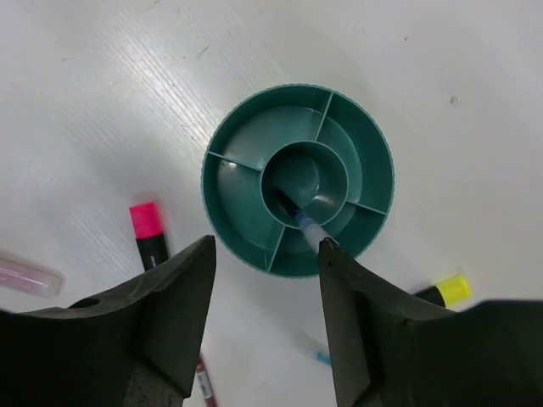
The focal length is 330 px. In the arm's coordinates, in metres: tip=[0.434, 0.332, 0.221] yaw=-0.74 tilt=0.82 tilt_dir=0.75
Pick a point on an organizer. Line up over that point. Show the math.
Organizer: pixel (232, 192)
Spot straight below the gripper: (259, 211)
Error right in the picture ≈ -0.025 m
Error up in the picture ≈ 0.019 m
Picture right, in the arm's axes = (cos(yaw), sin(yaw)) = (cos(-0.74), sin(-0.74)) = (0.738, -0.674)
Picture up, in the arm's axes = (-sin(yaw), cos(yaw)) = (0.674, 0.738)
Move = error right × picture right + error up × picture up = -0.025 × (0.738, -0.674) + 0.019 × (0.674, 0.738) = (-0.006, 0.031) m
Goal = tip + move = (0.434, 0.332) + (-0.006, 0.031) = (0.428, 0.363) m
Distance to move = √((-0.006)² + 0.031²) = 0.032 m
Lined up already (within 0.02 m)? 0.032 ≥ 0.02, so no
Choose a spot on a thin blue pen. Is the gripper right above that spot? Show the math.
Thin blue pen: pixel (300, 222)
Spot straight below the gripper: (259, 211)
Error right in the picture ≈ 0.026 m
Error up in the picture ≈ 0.001 m
Picture right, in the arm's axes = (cos(yaw), sin(yaw)) = (cos(-0.74), sin(-0.74)) = (0.738, -0.674)
Picture up, in the arm's axes = (-sin(yaw), cos(yaw)) = (0.674, 0.738)
Move = error right × picture right + error up × picture up = 0.026 × (0.738, -0.674) + 0.001 × (0.674, 0.738) = (0.020, -0.017) m
Goal = tip + move = (0.434, 0.332) + (0.020, -0.017) = (0.454, 0.315) m
Distance to move = √(0.020² + (-0.017)²) = 0.026 m
Lined up (within 0.02 m)? 0.026 ≥ 0.02, so no
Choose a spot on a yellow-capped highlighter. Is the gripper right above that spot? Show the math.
Yellow-capped highlighter: pixel (445, 290)
Spot straight below the gripper: (259, 211)
Error right in the picture ≈ 0.203 m
Error up in the picture ≈ -0.088 m
Picture right, in the arm's axes = (cos(yaw), sin(yaw)) = (cos(-0.74), sin(-0.74)) = (0.738, -0.674)
Picture up, in the arm's axes = (-sin(yaw), cos(yaw)) = (0.674, 0.738)
Move = error right × picture right + error up × picture up = 0.203 × (0.738, -0.674) + (-0.088) × (0.674, 0.738) = (0.091, -0.202) m
Goal = tip + move = (0.434, 0.332) + (0.091, -0.202) = (0.525, 0.130) m
Distance to move = √(0.091² + (-0.202)²) = 0.222 m
Lined up (within 0.02 m)? 0.222 ≥ 0.02, so no
